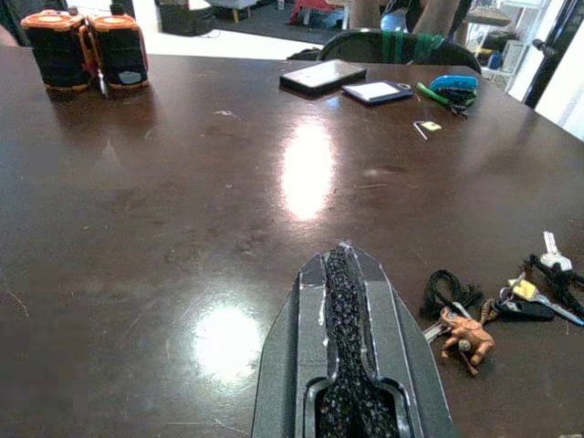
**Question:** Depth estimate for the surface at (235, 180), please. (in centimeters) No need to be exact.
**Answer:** Around 38 centimeters

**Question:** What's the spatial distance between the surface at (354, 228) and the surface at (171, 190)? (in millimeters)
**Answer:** Around 176 millimeters

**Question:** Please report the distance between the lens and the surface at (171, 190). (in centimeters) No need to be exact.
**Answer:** Around 36 centimeters

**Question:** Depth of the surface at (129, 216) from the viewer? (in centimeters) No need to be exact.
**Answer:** Around 32 centimeters

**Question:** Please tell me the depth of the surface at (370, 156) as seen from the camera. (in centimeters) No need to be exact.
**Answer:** Around 44 centimeters

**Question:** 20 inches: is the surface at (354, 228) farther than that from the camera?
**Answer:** No

